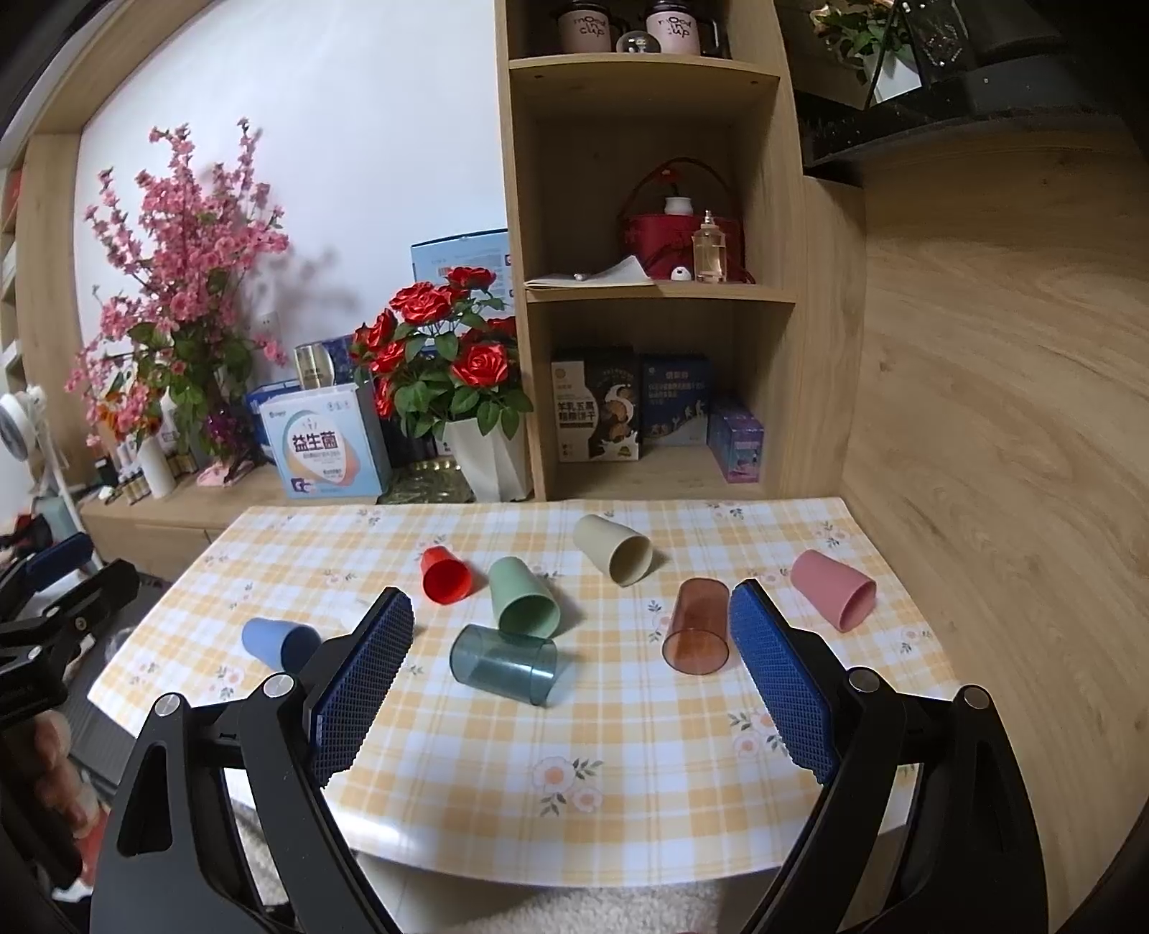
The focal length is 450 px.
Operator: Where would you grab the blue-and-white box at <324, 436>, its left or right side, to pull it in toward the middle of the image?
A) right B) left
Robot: A
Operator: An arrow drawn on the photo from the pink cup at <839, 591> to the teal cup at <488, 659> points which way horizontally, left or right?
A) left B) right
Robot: A
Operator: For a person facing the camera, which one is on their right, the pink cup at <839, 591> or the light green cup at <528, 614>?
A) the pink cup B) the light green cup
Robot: B
